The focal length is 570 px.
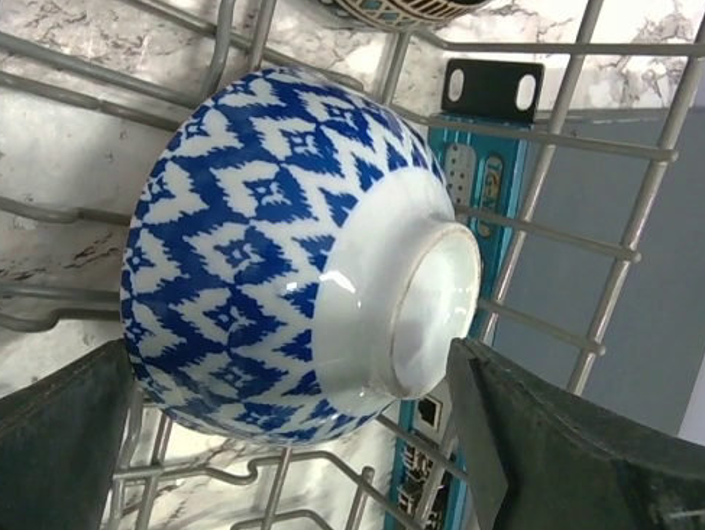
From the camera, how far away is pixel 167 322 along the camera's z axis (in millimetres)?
117

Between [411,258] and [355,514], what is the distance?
0.163 meters

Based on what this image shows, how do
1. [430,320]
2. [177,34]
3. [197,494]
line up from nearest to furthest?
[430,320], [177,34], [197,494]

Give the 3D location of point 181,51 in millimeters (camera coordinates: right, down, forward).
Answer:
(-48, -60, 158)

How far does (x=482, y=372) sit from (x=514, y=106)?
118 millimetres

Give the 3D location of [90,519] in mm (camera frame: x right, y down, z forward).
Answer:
(-54, 52, 112)

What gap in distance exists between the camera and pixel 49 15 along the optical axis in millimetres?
134

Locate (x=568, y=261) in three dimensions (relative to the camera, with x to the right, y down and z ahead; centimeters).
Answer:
(9.5, -0.1, 25.5)

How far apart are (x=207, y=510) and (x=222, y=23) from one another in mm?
173

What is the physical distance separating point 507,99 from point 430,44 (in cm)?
3.8

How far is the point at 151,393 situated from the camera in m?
0.131

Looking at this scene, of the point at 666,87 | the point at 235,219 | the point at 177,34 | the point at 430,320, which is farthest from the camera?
the point at 666,87

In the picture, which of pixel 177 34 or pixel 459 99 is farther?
pixel 459 99

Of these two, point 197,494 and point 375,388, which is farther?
point 197,494

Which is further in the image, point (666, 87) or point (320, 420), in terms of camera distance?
point (666, 87)

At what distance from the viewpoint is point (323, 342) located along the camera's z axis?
0.119m

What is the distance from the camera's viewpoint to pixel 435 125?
8.81 inches

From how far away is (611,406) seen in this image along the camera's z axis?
0.351 m

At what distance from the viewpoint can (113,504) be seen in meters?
0.180

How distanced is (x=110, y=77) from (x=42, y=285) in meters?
0.057

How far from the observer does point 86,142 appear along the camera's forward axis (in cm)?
14.7

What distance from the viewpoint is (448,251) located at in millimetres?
130

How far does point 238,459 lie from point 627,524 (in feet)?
0.569
